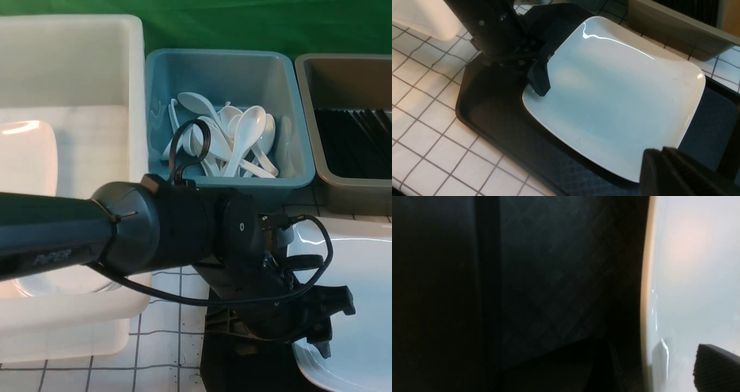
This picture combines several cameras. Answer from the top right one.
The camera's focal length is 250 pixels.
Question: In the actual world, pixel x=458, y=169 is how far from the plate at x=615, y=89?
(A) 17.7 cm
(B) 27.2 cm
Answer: (B) 27.2 cm

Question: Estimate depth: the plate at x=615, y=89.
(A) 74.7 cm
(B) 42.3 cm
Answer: (B) 42.3 cm

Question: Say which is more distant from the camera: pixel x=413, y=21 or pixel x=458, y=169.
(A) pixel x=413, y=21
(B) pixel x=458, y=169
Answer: (A) pixel x=413, y=21

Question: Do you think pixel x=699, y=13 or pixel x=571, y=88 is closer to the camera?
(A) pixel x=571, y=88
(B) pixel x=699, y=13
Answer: (A) pixel x=571, y=88

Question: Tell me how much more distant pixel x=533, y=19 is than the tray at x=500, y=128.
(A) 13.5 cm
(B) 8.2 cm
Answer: (B) 8.2 cm

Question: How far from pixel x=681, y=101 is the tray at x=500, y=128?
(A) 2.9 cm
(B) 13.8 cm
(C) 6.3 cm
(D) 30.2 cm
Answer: (D) 30.2 cm

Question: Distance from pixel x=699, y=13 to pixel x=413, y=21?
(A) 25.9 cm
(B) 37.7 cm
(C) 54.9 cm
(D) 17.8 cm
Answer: (C) 54.9 cm

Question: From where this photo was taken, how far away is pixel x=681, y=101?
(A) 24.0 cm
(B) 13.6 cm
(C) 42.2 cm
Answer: (C) 42.2 cm

